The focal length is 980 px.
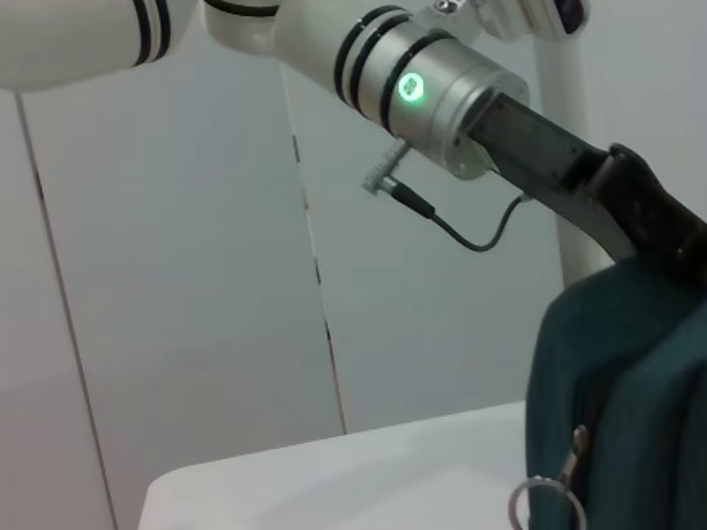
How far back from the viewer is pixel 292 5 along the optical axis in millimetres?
526

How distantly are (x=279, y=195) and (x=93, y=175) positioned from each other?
29.4cm

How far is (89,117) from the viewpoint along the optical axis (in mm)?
1546

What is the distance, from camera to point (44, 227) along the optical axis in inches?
62.61

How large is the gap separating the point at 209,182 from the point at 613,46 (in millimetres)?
673

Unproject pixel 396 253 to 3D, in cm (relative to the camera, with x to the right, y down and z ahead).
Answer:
(6.6, -1.7, 150.1)

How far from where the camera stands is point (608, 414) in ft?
1.119

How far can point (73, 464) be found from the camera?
168.9cm

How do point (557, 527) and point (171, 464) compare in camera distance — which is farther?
point (171, 464)

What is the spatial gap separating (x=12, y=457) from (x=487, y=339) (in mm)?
816

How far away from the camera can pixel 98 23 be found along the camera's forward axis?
0.465 m

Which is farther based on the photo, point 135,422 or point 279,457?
point 135,422

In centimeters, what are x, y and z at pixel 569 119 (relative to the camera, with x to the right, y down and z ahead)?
(31.1, -21.0, 139.1)

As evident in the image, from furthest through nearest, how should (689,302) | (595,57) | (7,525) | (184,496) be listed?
(7,525), (595,57), (184,496), (689,302)

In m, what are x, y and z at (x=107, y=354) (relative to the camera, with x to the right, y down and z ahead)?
(-0.399, 0.145, 1.640)

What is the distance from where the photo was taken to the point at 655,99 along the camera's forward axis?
1.079 meters

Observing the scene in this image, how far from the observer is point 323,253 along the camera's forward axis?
60.17 inches

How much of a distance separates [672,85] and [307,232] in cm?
67.2

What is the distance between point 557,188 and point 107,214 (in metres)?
1.244

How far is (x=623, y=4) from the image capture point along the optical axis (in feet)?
3.653

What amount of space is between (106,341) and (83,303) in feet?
0.232

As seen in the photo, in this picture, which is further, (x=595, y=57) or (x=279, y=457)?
(x=595, y=57)

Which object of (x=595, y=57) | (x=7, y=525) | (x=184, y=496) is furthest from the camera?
(x=7, y=525)
